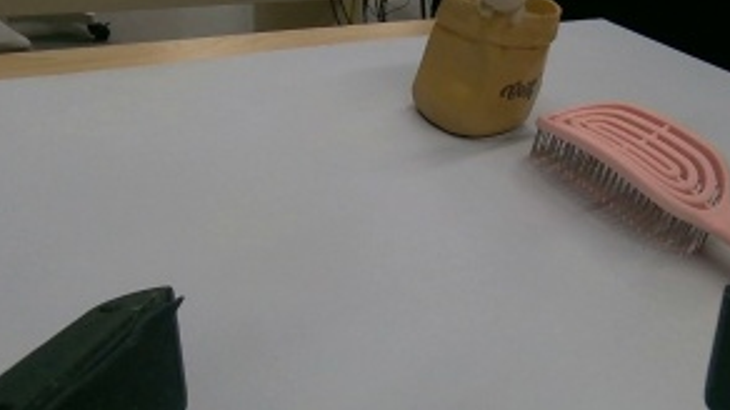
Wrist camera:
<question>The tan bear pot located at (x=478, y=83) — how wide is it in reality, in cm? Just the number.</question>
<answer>7.5</answer>
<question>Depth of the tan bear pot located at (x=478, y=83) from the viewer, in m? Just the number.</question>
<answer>0.328</answer>
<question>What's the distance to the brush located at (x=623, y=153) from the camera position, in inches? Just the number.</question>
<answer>11.4</answer>
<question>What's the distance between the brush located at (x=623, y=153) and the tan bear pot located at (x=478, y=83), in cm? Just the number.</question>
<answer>9.5</answer>
